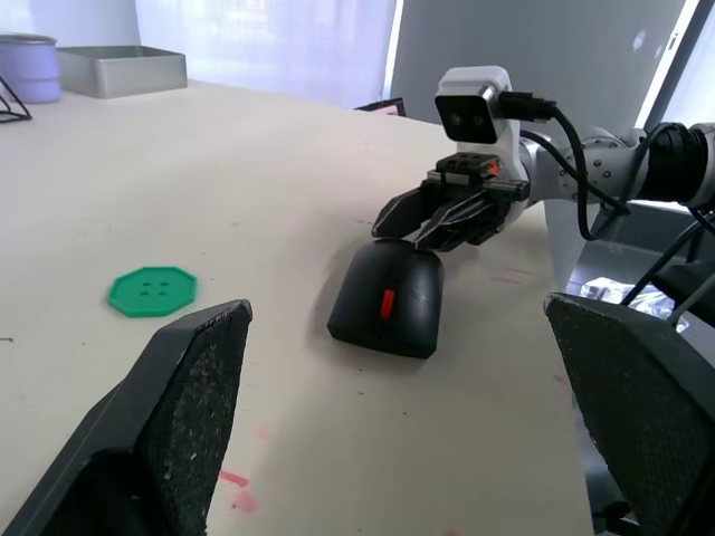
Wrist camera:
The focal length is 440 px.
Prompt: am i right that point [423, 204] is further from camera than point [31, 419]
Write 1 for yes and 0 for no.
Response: 1

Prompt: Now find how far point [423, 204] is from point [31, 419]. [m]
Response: approx 0.264 metres

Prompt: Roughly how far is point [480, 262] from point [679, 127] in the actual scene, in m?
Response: They're about 0.224 metres apart.

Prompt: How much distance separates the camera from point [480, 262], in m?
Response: 0.345 metres, roughly.

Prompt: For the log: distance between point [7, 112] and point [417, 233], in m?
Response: Approximately 0.564 metres.

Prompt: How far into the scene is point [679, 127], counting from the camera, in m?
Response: The camera is 0.381 metres from point [679, 127].

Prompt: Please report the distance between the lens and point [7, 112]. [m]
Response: It's 0.551 metres away.

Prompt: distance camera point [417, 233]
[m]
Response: About 0.341 metres from the camera.

